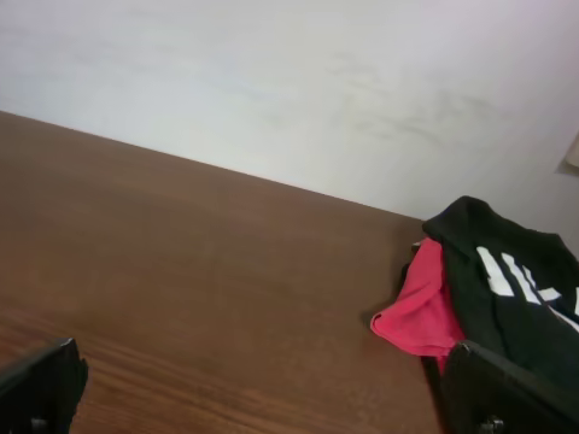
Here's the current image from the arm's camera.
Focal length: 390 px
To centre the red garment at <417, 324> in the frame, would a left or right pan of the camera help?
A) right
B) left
A) right
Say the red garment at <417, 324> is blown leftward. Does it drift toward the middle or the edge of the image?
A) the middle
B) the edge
A) the middle
